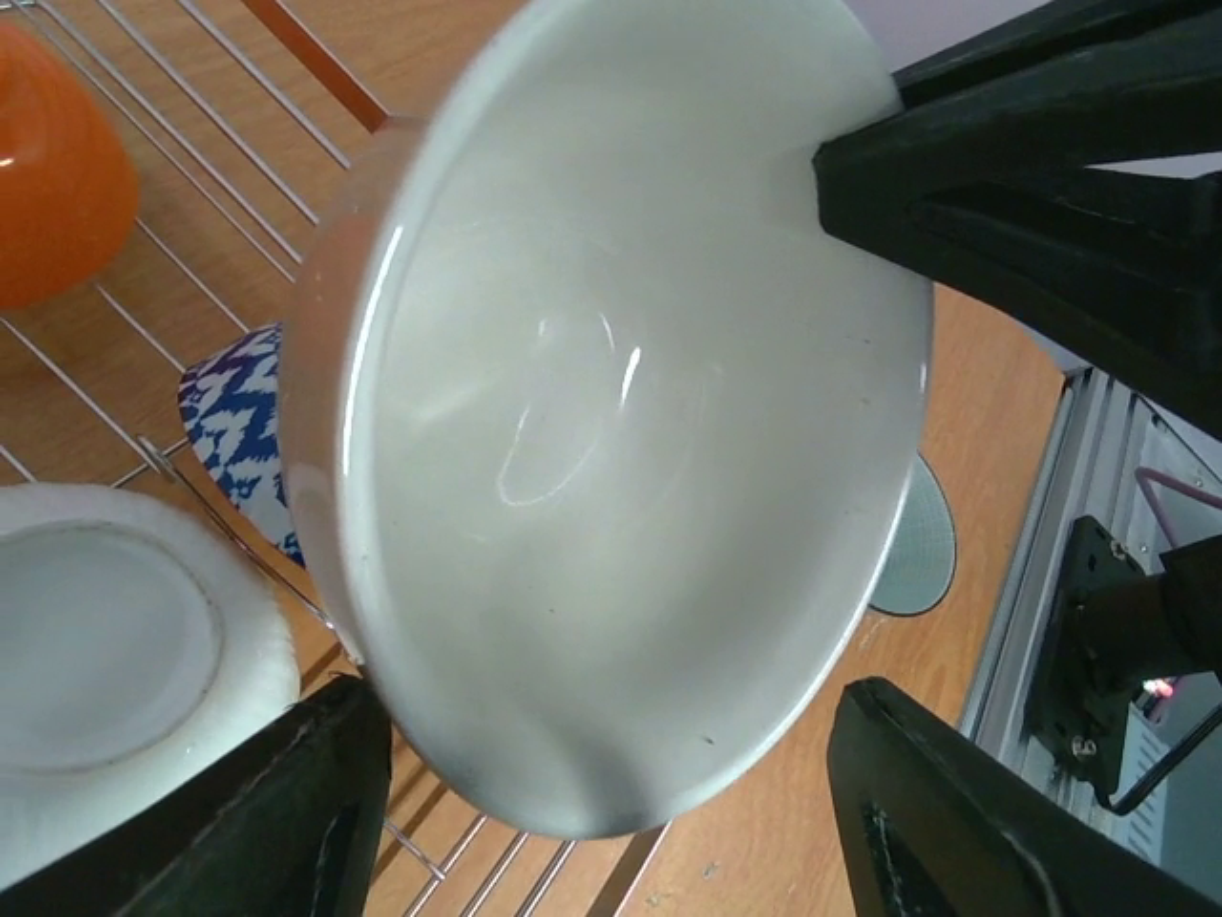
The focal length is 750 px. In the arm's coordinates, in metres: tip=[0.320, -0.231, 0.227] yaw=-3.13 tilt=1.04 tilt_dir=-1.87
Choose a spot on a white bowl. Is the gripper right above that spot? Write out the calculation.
White bowl: at (604, 409)
Going straight down, the gripper lands at: (548, 737)
Gap right in the image ≈ 0.011 m
Gap up in the image ≈ 0.065 m
Image right, in the arm's axes = (cos(yaw), sin(yaw)) = (cos(-3.13), sin(-3.13)) = (-1.000, -0.012)
Image up, in the arm's axes = (-sin(yaw), cos(yaw)) = (0.012, -1.000)
Move = gap right * image right + gap up * image up = 0.011 * (-1.000, -0.012) + 0.065 * (0.012, -1.000) = (-0.010, -0.065) m
Goal = tip + move = (0.320, -0.231) + (-0.010, -0.065) = (0.310, -0.296) m
Distance to move = sqrt((-0.010)^2 + (-0.065)^2) = 0.066 m
Lined up (within 0.02 m)? 0.066 >= 0.02, so no
